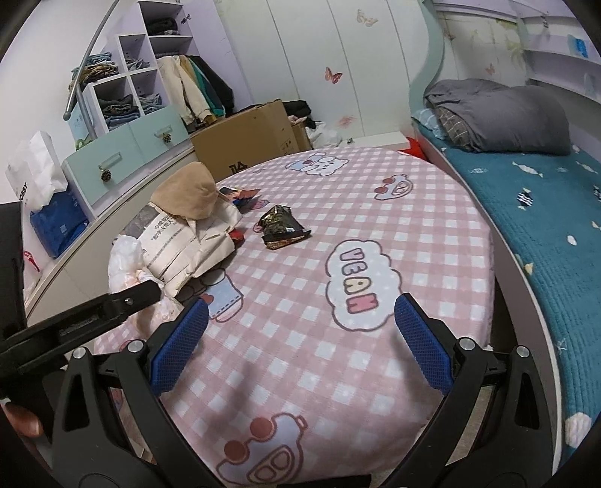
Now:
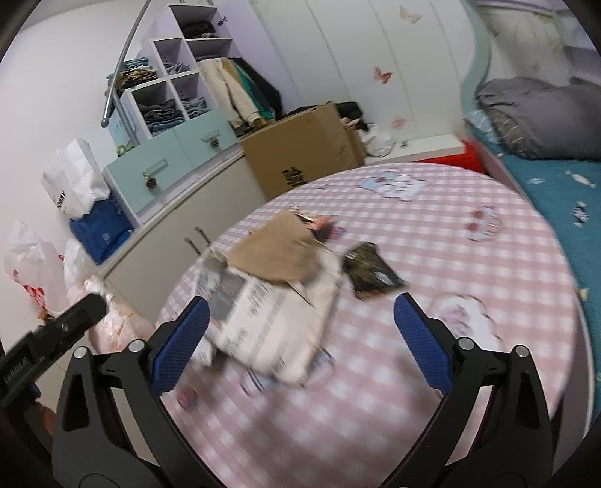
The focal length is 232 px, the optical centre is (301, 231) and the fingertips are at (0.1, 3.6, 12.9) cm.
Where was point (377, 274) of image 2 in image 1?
[286, 227]
